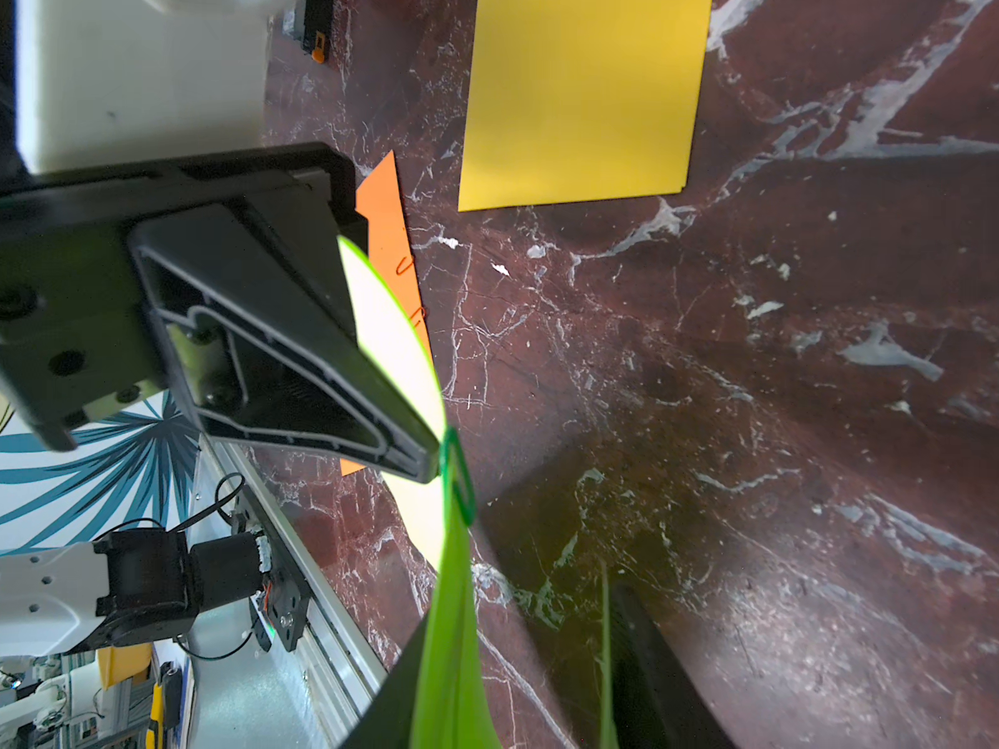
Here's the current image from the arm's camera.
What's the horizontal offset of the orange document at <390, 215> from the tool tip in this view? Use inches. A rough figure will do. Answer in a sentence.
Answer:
The sideways correction needed to align the end effector with the orange document at <390, 215> is 4in left.
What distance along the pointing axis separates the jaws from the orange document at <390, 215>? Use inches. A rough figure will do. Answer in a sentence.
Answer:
The forward distance from the fingertips along the tool axis to the orange document at <390, 215> is 11in.
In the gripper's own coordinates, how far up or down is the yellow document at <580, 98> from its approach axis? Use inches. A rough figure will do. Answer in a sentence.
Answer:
The TCP, moving up or down in the gripper's own frame to center on the yellow document at <580, 98>, needs to go 4in up.
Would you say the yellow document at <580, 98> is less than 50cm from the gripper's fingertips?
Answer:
Yes.
